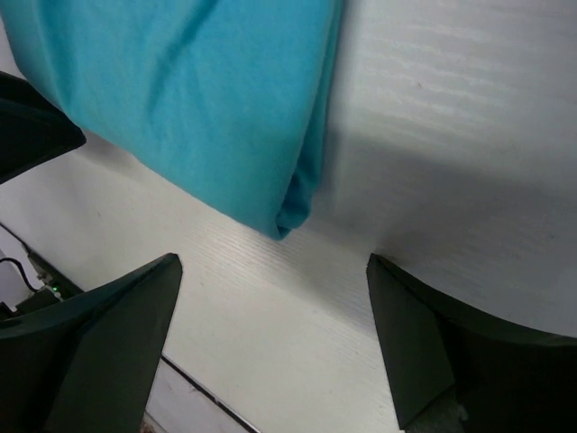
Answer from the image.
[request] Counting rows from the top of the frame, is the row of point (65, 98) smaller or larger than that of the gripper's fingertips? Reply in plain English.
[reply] The row number is smaller for point (65, 98).
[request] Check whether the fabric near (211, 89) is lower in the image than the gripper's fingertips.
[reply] No.
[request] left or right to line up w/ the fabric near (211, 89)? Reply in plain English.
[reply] Relative to the gripper, the fabric near (211, 89) is on the left.
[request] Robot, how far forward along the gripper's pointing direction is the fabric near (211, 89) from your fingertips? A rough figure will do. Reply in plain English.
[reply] Along the tool axis, the fabric near (211, 89) sits beyond the tool tip by 3 centimetres.
